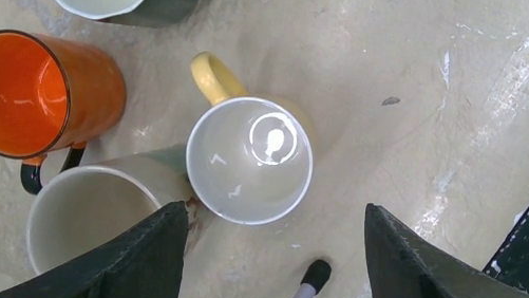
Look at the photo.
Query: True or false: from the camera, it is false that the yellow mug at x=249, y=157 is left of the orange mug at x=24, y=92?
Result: True.
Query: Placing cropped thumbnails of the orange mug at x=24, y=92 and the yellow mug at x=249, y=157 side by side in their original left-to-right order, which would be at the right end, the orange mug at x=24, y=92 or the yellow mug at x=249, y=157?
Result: The yellow mug.
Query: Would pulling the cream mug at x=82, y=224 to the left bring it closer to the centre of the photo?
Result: No.
